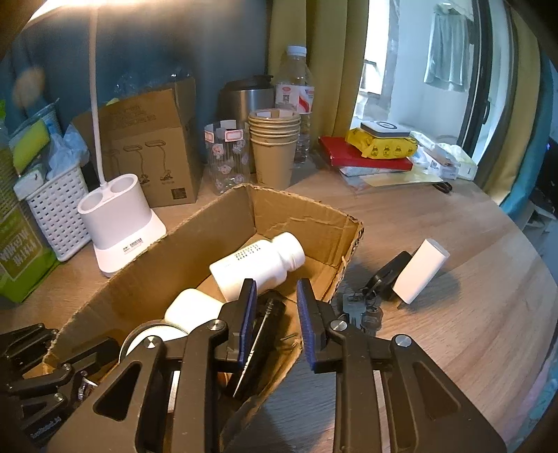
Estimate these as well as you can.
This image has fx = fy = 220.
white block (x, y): (420, 275)
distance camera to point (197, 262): 0.19 m
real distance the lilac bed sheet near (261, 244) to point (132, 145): Can't see any lilac bed sheet
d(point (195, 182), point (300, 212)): 0.18 m
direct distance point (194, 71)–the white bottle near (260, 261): 0.31 m
